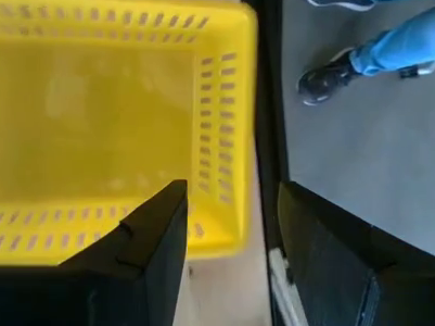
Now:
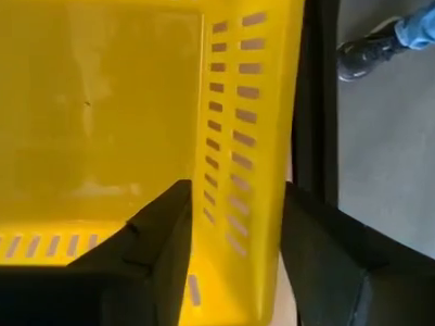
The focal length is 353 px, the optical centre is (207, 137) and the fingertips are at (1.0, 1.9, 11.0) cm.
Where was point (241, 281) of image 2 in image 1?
[228, 220]
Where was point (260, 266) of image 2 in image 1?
[241, 212]
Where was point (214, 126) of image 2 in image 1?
[205, 126]
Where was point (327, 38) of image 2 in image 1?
[274, 71]
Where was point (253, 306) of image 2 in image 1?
[237, 232]
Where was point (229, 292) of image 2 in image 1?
[221, 225]
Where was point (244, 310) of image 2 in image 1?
[231, 234]
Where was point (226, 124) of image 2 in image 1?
[215, 123]
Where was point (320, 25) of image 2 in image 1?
[269, 62]
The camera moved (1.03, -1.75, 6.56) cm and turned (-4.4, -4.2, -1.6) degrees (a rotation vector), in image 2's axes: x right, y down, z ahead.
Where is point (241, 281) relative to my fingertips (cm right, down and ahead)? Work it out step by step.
Match in image 1: (228, 220)
Lens distortion: small
Without the rotation = (228, 220) rotated by (4.4, 4.2, 1.6) degrees = (252, 193)
Shift in y = 193 - 281 = -88 px
Pixels from centre = 193 - 137 = 56 px
Depth = (focal length × move down - pixels from centre × move ahead) / shift = (353 × (-1.75) - 56 × 6.56) / (-88) = (-617.75 - 367.36) / (-88) = -985.11 / (-88) = 11.2 cm
Right of the camera = (x - centre x) × depth / focal length = (241 - 207) × 11.2 / 353 = 1.1 cm
Down from the camera = (y - centre y) × depth / focal length = (281 - 137) × 11.2 / 353 = 4.6 cm
Offset = (right, down, depth) - fingertips = (1.1, 4.6, 11.2) - (1.0, 1.9, 11.0) = (0.1, 2.7, 0.2) cm
Between the fingers? no
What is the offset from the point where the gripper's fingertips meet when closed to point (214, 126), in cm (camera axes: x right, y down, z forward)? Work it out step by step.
Match in image 1: (205, 126)
Lens distortion: small
Without the rotation = (205, 126) rotated by (4.4, 4.2, 1.6) degrees = (232, 99)
Shift in y = 99 - 126 = -27 px
Pixels from centre = 99 - 137 = -38 px
Depth = (focal length × move down - pixels from centre × move ahead) / shift = (353 × (-1.75) - (-38) × 6.56) / (-27) = (-617.75 - (-249.28)) / (-27) = -368.47 / (-27) = 13.6 cm
Right of the camera = (x - centre x) × depth / focal length = (214 - 207) × 13.6 / 353 = 0.3 cm
Down from the camera = (y - centre y) × depth / focal length = (126 - 137) × 13.6 / 353 = -0.4 cm
Offset = (right, down, depth) - fingertips = (0.3, -0.4, 13.6) - (1.0, 1.9, 11.0) = (-0.7, -2.3, 2.6) cm
Between the fingers? no
